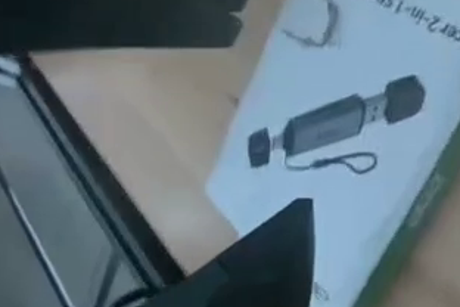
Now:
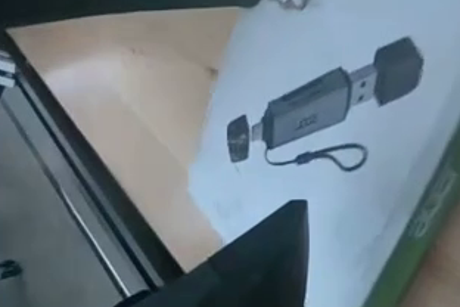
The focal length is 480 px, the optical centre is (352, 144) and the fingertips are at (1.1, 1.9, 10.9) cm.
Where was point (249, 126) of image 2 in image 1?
[270, 138]
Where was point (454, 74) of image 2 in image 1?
[447, 105]
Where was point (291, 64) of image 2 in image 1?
[313, 86]
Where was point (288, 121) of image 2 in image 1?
[308, 134]
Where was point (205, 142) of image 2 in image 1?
[226, 151]
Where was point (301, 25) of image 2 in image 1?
[321, 58]
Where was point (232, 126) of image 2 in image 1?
[253, 137]
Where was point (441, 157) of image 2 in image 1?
[435, 165]
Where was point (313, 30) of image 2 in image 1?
[331, 62]
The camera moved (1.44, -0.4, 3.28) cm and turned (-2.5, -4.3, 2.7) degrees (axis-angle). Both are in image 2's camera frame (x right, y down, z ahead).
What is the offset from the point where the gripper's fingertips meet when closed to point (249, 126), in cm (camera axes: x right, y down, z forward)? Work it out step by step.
In image 1: (270, 138)
Lens distortion: small
Corrected for the turn = (270, 138) rotated by (2.5, 4.3, -2.7) degrees = (306, 120)
Shift in x = 306 - 249 = 57 px
Pixels from centre = 306 - 352 = -46 px
Depth = (focal length × move right - pixels from centre × move ahead) / shift = (480 × 1.44 - (-46) × 3.28) / 57 = (691.2 - (-150.88)) / 57 = 842.08 / 57 = 14.8 cm
Right of the camera = (x - centre x) × depth / focal length = (249 - 352) × 14.8 / 480 = -3.2 cm
Down from the camera = (y - centre y) × depth / focal length = (126 - 144) × 14.8 / 480 = -0.6 cm
From the fingertips = (right, down, depth) - fingertips = (-3.2, -0.6, 14.8) - (1.1, 1.9, 10.9) = (-4.3, -2.5, 3.9) cm
Between the fingers? no
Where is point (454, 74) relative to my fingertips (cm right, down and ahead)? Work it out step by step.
In image 1: (447, 105)
Lens distortion: small
Corrected for the turn = (447, 105) rotated by (2.5, 4.3, -2.7) degrees = (483, 78)
Shift in x = 483 - 454 = 29 px
Pixels from centre = 483 - 352 = 131 px
Depth = (focal length × move right - pixels from centre × move ahead) / shift = (480 × 1.44 - 131 × 3.28) / 29 = (691.2 - 429.68) / 29 = 261.52 / 29 = 9.0 cm
Right of the camera = (x - centre x) × depth / focal length = (454 - 352) × 9.0 / 480 = 1.9 cm
Down from the camera = (y - centre y) × depth / focal length = (74 - 144) × 9.0 / 480 = -1.3 cm
From the fingertips = (right, down, depth) - fingertips = (1.9, -1.3, 9.0) - (1.1, 1.9, 10.9) = (0.8, -3.2, -1.9) cm
Between the fingers? no
